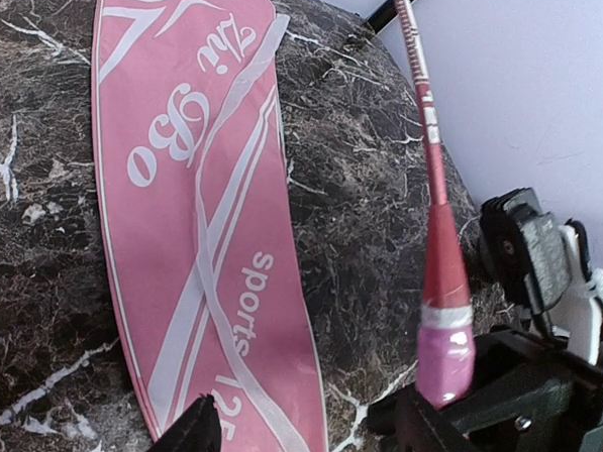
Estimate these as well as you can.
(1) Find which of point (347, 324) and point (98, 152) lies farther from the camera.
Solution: point (347, 324)
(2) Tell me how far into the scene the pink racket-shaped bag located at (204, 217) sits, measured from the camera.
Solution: 0.235 meters
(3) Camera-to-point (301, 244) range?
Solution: 0.297 meters
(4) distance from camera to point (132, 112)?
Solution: 0.236 meters
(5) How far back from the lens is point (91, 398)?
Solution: 0.158 meters
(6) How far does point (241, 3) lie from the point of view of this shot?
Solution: 0.358 meters
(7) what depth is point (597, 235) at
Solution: 0.454 meters
